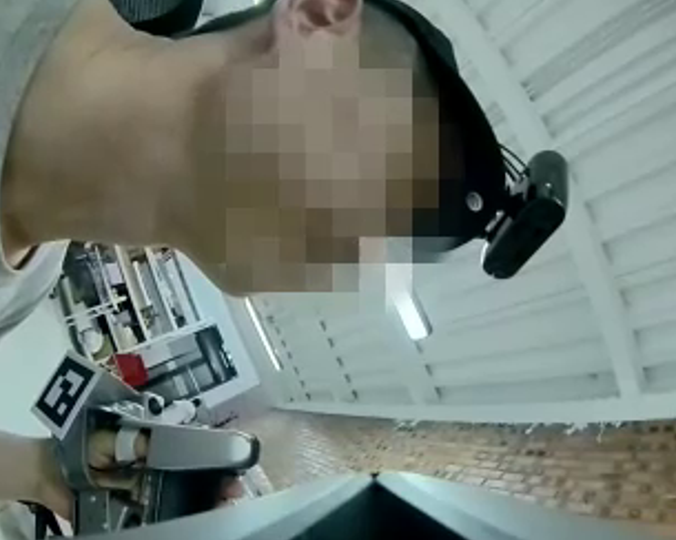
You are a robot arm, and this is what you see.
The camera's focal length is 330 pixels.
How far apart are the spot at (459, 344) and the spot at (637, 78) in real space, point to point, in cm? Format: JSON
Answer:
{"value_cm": 205}
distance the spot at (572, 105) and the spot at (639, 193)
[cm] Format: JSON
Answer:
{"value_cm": 55}
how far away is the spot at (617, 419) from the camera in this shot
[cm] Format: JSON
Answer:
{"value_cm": 114}
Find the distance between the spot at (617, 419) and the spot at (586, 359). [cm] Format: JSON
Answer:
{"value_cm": 55}
